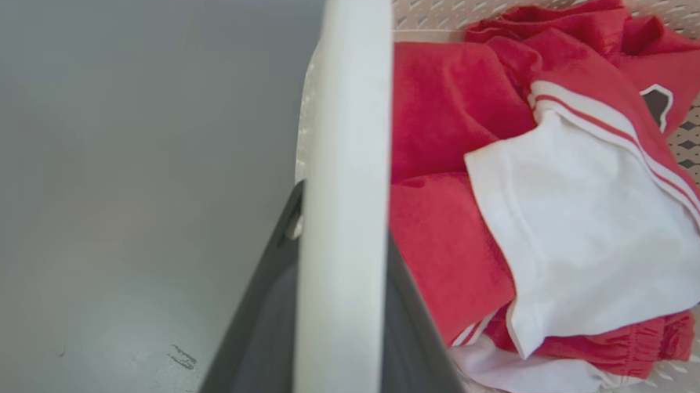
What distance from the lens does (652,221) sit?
0.197m

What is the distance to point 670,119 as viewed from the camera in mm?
235

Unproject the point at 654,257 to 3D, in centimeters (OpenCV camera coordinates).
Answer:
(15.5, 3.1, 20.5)

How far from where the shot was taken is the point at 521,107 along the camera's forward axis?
0.638 feet

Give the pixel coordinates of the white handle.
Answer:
(343, 213)

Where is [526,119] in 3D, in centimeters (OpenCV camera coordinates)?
(8.7, -3.9, 19.5)

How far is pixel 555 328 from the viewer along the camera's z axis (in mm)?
212

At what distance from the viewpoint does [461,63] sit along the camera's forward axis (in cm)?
19.2

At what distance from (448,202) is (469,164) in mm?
22

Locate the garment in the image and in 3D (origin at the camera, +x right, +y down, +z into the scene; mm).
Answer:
(569, 213), at (104, 8, 192)

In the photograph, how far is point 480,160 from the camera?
0.181 m

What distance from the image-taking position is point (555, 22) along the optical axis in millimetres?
220

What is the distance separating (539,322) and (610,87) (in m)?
0.123

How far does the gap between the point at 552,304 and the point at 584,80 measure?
0.113 metres

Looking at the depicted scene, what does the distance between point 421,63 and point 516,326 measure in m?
0.138

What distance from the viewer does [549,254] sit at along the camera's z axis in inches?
7.54
